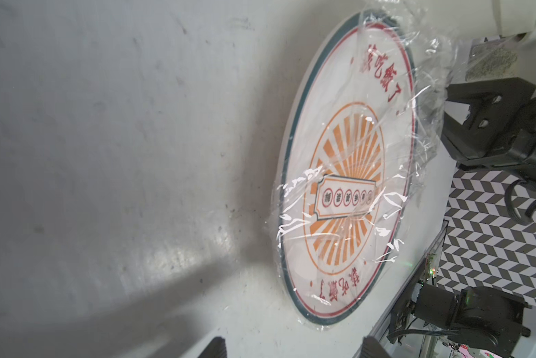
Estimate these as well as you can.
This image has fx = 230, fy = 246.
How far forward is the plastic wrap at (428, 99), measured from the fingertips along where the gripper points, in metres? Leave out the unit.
0.148
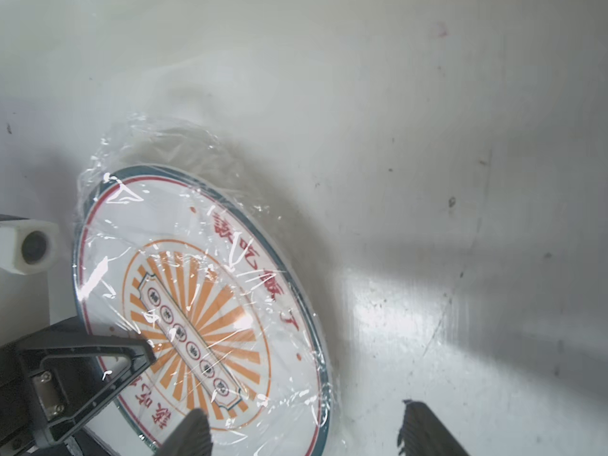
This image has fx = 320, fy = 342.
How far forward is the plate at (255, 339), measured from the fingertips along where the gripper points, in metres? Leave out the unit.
0.056
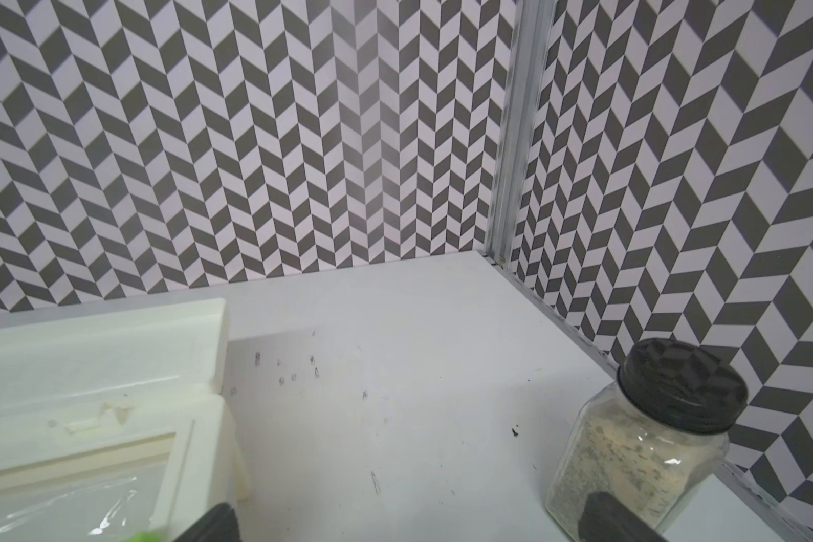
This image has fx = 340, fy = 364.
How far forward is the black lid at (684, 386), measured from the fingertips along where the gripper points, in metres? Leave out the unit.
0.057
